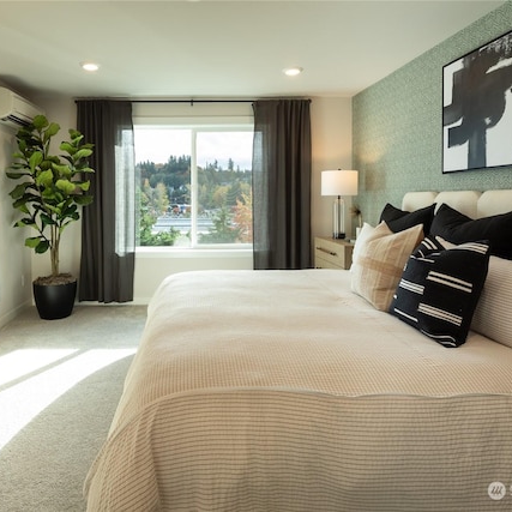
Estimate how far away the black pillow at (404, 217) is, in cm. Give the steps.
Edges: (380, 215), (432, 219)
Real size: about 36.7 cm
Apparent size = sqrt((432 - 380)^2 + (219 - 215)^2) = 52 px
Focal length: about 470 px
Depth = focal length * real size / apparent size = 470 * 36.7 / 52 = 331.7 cm
